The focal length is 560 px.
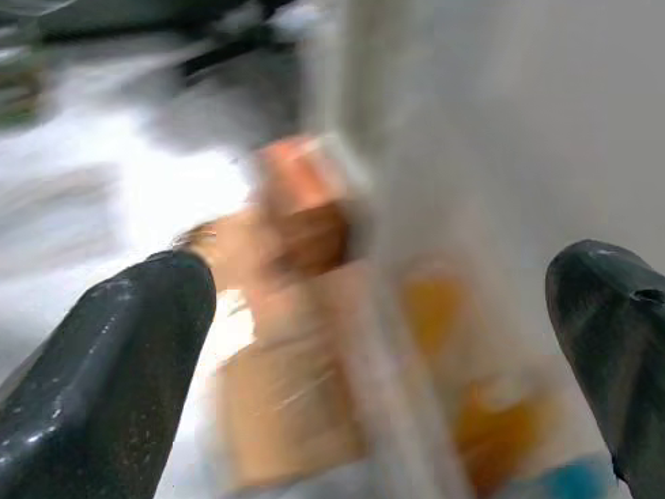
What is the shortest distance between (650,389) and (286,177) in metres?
0.951

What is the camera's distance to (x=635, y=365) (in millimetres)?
73

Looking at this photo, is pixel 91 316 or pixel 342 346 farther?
pixel 342 346

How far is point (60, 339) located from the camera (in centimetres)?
6.7

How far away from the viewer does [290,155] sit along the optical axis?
3.431ft

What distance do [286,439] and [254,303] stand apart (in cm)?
26.9

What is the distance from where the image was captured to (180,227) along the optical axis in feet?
3.802

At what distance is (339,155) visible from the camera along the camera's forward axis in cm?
97.8

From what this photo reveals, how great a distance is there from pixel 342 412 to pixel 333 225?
32.9 centimetres

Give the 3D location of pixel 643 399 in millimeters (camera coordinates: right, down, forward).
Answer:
(42, 20, 72)

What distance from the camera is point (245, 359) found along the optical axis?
937 mm

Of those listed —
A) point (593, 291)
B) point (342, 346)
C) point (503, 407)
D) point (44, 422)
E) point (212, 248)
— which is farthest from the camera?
point (212, 248)

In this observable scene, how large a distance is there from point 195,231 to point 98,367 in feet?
3.669

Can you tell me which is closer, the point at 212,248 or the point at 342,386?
the point at 342,386

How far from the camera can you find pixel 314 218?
0.978 m

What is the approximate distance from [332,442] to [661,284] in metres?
0.844

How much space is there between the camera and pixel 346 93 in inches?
37.95

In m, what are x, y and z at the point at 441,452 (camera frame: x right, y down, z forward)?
(0.093, 0.173, 0.469)

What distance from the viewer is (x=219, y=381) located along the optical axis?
0.899 metres

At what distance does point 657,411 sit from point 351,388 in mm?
782

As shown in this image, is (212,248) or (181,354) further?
(212,248)

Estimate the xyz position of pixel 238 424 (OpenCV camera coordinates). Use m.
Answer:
(-0.144, 0.270, 0.853)

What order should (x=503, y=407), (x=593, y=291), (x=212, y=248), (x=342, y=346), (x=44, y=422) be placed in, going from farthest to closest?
(x=212, y=248) → (x=342, y=346) → (x=503, y=407) → (x=593, y=291) → (x=44, y=422)
